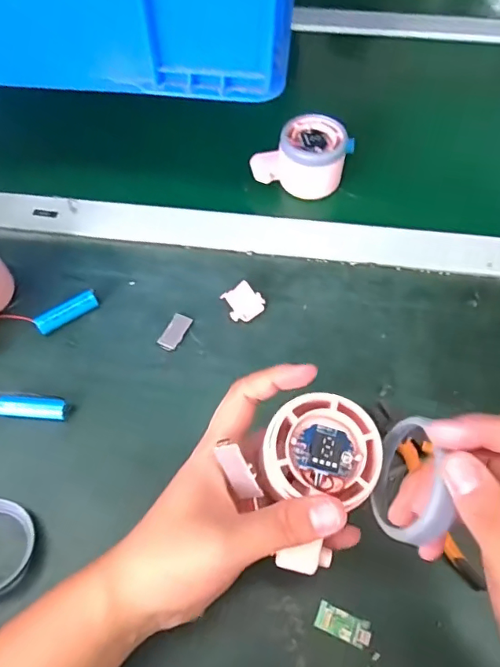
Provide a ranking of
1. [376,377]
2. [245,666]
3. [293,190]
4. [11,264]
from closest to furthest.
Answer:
[245,666] → [376,377] → [11,264] → [293,190]

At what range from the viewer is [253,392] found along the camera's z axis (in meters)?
0.260

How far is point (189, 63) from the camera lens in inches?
14.22

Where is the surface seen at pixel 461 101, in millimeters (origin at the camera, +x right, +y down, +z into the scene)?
(290, -318, 679)

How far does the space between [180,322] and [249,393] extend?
0.155 m

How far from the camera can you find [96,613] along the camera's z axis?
0.221m

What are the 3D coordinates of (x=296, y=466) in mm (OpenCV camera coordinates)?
(22, 64, 237)

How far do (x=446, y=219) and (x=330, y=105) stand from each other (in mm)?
239

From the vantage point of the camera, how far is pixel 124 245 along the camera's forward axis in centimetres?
43.9

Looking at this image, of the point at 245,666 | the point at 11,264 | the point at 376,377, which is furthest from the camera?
the point at 11,264

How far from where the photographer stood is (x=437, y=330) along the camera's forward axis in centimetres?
39.7

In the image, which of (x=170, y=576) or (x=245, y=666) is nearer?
(x=170, y=576)

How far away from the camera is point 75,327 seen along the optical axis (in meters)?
0.399

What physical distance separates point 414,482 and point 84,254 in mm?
331

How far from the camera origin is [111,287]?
415 mm

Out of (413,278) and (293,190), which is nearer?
(413,278)

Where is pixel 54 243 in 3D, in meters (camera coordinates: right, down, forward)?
(-0.172, -0.079, 0.436)

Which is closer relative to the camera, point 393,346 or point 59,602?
point 59,602

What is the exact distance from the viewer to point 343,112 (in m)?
0.723

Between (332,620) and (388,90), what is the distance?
0.672m

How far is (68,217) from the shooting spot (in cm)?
45.3

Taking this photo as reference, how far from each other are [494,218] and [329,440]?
0.596 meters

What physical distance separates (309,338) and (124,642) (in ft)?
0.791
